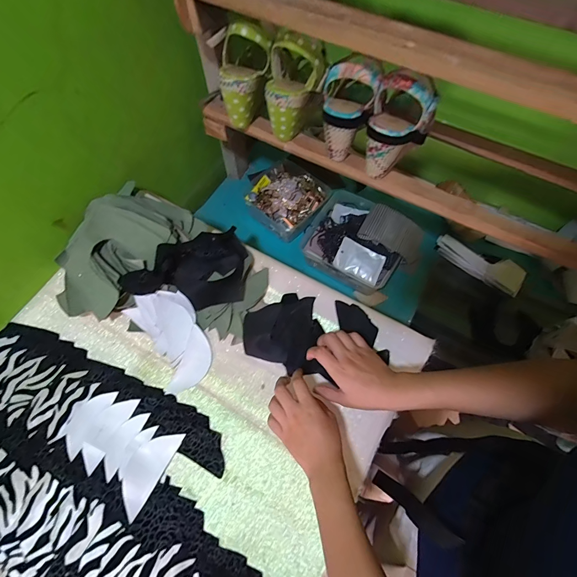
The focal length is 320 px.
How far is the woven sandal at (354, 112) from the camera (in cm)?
47.7
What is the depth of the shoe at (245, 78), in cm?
51.0
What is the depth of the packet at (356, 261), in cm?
66.3
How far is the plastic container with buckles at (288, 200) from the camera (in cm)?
75.6
